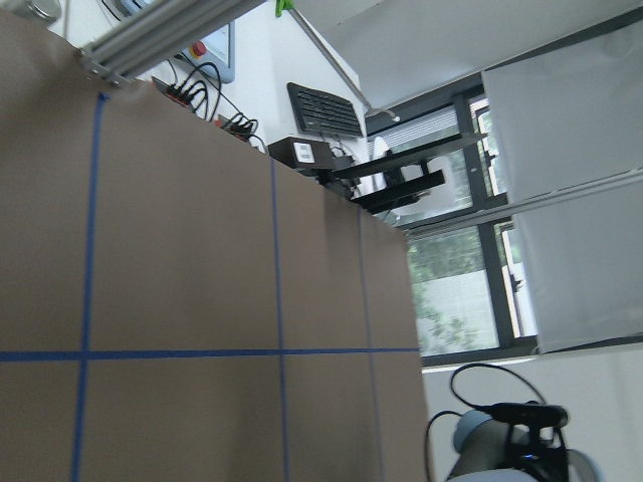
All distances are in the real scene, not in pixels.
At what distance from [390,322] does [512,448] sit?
778 millimetres

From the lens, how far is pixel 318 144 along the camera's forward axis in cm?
127.0

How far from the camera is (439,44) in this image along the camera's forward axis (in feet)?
8.76

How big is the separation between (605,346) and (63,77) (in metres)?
2.66

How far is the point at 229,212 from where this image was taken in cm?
81.9

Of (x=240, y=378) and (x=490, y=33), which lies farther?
(x=490, y=33)

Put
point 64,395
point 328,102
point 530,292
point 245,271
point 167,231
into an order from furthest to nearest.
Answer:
point 530,292 → point 328,102 → point 245,271 → point 167,231 → point 64,395

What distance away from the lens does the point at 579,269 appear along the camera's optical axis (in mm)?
2528

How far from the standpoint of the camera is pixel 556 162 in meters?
2.73

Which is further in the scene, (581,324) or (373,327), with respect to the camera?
(581,324)

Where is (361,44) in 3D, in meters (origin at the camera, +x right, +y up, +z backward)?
(0.218, 1.093, -2.567)

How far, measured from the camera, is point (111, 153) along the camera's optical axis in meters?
0.63

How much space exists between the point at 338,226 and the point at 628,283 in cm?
198.6

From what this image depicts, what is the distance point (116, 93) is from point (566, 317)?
8.362 ft

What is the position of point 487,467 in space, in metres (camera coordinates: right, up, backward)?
(0.222, -0.300, -0.621)

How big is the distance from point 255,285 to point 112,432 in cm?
35.1

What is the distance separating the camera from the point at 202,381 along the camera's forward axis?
26.74 inches

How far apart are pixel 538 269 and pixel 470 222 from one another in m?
1.35

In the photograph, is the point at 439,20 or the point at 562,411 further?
the point at 439,20

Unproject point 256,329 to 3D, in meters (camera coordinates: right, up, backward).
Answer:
(-0.113, -0.151, -0.813)

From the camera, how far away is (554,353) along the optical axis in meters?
2.51

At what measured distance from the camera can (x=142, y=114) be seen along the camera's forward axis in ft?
2.27

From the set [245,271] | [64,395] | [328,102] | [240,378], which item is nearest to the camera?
[64,395]
